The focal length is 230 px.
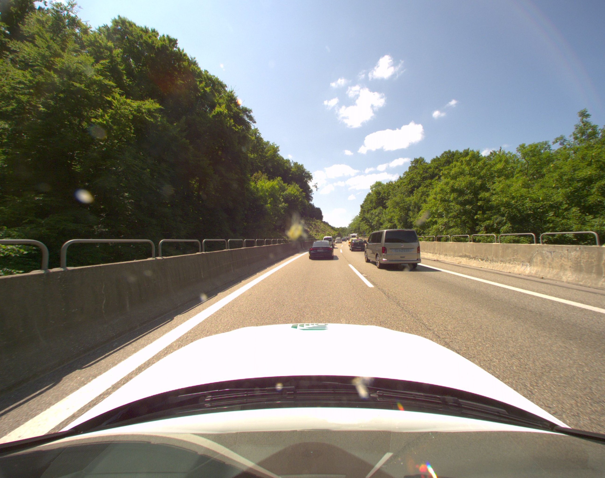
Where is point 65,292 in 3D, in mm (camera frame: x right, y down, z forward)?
(-3228, 718, 3033)

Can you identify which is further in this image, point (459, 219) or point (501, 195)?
point (459, 219)

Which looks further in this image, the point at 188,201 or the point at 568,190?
the point at 188,201

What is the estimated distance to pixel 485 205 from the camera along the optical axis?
2005cm

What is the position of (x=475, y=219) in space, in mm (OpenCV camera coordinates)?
(14784, -1587, 19866)

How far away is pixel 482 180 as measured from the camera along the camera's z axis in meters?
18.5

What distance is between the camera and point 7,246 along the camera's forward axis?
926 cm

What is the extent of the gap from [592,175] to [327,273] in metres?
14.2

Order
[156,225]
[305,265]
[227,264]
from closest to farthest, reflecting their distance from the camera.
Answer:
1. [227,264]
2. [305,265]
3. [156,225]

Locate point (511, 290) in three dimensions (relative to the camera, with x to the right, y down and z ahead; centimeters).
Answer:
(555, 141, 611)

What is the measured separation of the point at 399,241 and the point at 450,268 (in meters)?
3.20

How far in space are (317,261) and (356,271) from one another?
5004 mm

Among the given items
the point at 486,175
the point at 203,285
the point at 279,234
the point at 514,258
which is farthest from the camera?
the point at 279,234

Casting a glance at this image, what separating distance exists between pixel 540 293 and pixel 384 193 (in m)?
72.3

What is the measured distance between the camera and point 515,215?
585 inches

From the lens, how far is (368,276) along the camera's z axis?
8.77 m

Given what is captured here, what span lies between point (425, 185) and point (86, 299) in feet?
184

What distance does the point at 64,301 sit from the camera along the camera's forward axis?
2992mm

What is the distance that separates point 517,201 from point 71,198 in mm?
36158

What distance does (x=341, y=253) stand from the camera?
23190 millimetres

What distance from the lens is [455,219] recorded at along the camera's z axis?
2637 cm

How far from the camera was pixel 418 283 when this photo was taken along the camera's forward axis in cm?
724

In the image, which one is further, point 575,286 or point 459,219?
point 459,219
